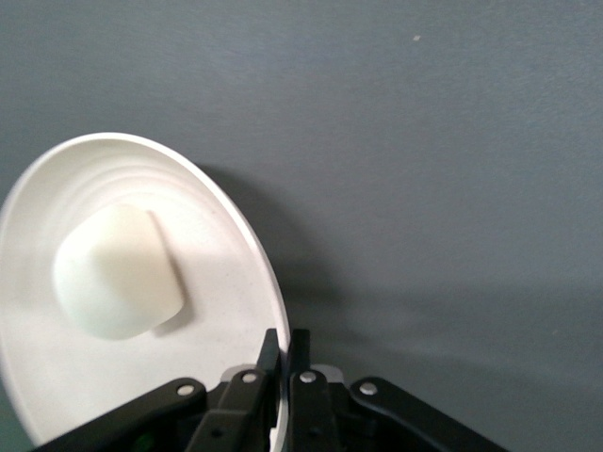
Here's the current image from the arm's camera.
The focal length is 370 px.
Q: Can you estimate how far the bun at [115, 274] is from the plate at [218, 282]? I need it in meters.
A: 0.051 meters.
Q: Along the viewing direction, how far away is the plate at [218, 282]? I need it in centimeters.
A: 20.0 centimeters.
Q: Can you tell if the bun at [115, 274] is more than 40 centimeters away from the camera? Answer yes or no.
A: No.
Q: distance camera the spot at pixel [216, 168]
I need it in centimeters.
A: 19.5 centimeters.
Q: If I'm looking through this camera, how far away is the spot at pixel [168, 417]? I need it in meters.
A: 0.100 meters.
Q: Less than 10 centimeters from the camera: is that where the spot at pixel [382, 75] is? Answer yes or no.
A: No.
